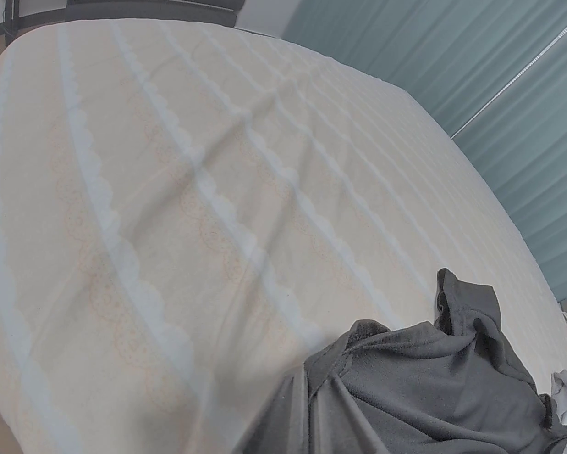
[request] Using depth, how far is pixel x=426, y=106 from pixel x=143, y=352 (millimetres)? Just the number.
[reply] 1712
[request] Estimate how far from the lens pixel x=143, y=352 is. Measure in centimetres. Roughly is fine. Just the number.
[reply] 10
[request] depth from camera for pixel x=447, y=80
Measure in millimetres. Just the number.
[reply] 1109
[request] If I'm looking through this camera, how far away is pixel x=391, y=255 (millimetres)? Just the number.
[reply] 230
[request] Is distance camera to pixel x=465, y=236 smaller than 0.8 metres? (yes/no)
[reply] Yes
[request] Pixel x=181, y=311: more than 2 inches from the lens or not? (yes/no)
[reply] Yes
